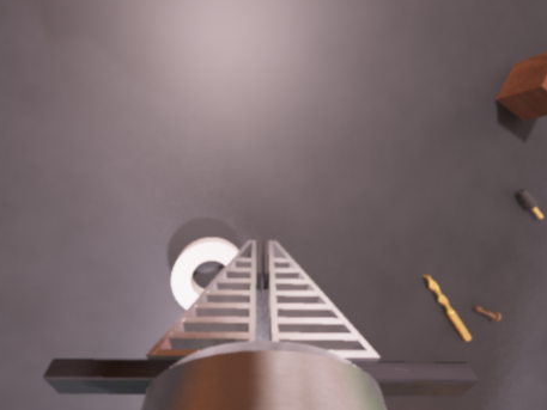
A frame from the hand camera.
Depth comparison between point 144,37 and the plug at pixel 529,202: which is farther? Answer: The plug at pixel 529,202.
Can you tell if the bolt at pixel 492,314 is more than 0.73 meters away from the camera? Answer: No.
